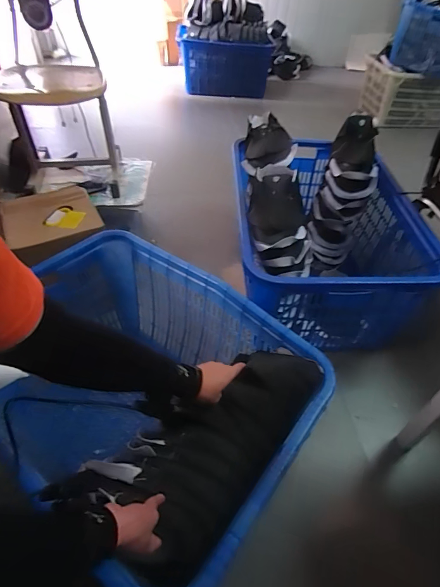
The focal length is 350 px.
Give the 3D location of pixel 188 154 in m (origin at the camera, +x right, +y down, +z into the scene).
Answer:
(-0.193, -0.892, 2.239)

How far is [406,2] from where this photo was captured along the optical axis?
1.989 meters

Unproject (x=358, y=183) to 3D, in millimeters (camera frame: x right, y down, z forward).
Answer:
(511, -404, 1241)

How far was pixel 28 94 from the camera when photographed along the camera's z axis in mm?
1108

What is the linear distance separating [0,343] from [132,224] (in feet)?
3.465

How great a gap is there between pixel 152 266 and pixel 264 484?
62.5 centimetres

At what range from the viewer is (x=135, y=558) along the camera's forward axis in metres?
0.687

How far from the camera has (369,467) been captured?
1005mm

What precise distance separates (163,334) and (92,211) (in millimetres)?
460

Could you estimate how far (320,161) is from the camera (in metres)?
1.477

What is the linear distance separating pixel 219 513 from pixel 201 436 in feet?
0.462

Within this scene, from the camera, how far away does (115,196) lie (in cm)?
138.2

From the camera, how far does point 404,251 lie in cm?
118.3

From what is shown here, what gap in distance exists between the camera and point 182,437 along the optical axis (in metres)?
0.733

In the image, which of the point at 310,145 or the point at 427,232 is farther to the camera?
the point at 310,145

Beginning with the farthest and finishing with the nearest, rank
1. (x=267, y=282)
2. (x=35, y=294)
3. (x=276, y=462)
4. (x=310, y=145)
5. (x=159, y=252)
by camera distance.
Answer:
1. (x=310, y=145)
2. (x=159, y=252)
3. (x=267, y=282)
4. (x=276, y=462)
5. (x=35, y=294)

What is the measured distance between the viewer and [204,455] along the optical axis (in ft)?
2.320

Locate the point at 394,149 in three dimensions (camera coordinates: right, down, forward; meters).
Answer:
(1.103, -0.916, 2.106)

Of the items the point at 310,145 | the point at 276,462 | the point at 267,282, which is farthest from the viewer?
the point at 310,145

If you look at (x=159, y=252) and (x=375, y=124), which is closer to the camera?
(x=159, y=252)

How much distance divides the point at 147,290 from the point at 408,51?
95.33 inches

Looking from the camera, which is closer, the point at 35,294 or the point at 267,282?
the point at 35,294

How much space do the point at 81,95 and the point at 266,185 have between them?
26.60 inches
